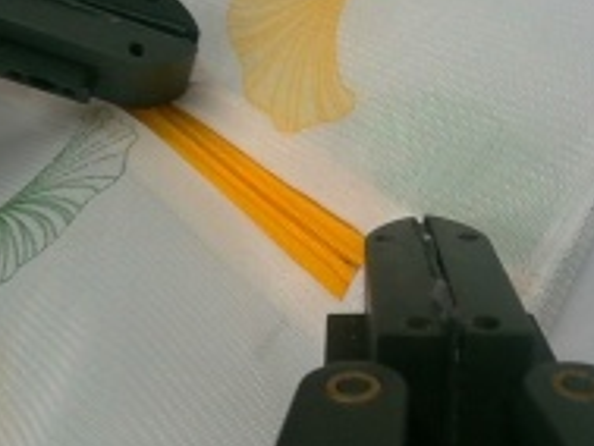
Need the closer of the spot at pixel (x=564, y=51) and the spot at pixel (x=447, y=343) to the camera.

For the spot at pixel (x=564, y=51) versus the spot at pixel (x=447, y=343), closer to the camera is the spot at pixel (x=447, y=343).

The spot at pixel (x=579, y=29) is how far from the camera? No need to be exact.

The spot at pixel (x=579, y=29) is at a depth of 111 mm.

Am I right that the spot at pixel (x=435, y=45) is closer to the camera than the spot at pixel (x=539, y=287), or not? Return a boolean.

False

